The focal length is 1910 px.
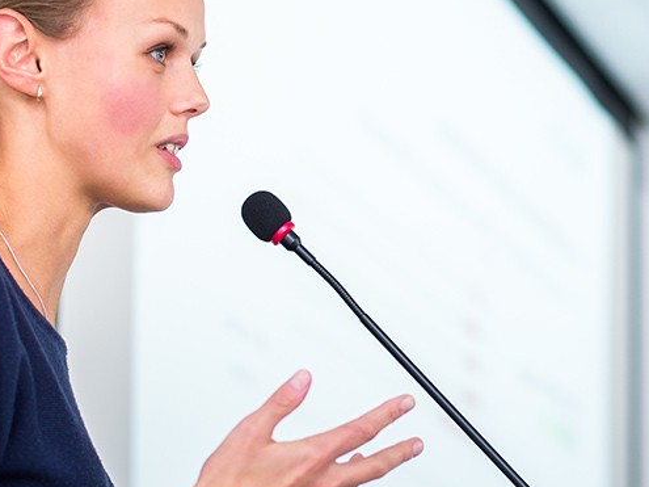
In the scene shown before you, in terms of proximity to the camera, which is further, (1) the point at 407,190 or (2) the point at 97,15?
(1) the point at 407,190

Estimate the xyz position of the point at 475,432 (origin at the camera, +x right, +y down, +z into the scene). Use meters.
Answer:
(0.11, 0.14, 1.42)

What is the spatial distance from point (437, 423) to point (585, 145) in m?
1.44

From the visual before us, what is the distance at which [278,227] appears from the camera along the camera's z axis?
1511 millimetres

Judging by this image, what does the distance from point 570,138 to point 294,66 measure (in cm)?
163

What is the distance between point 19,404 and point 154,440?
1.16 m

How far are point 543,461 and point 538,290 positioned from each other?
1.15 ft

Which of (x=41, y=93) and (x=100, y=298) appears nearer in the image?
(x=41, y=93)

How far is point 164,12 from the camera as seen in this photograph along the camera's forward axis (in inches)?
56.1

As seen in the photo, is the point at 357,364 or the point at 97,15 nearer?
the point at 97,15

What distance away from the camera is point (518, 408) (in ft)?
12.0

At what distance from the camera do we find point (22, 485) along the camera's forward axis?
1.24 meters

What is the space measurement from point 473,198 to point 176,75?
219 centimetres

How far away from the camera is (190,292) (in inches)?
97.6

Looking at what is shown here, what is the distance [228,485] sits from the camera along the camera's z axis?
1.27 meters

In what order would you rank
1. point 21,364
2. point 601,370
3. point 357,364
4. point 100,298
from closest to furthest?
point 21,364, point 100,298, point 357,364, point 601,370

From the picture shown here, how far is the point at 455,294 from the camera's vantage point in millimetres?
3370

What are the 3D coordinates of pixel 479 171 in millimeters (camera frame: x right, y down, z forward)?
(292, -137, 3600)

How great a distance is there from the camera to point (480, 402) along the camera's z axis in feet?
11.3

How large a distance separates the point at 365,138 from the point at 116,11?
1.69 metres

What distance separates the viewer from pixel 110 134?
1.39 meters

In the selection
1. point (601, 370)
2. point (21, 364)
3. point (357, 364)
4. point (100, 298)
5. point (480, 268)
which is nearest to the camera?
point (21, 364)

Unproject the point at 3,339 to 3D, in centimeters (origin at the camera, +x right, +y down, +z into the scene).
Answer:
(-20, 6, 121)
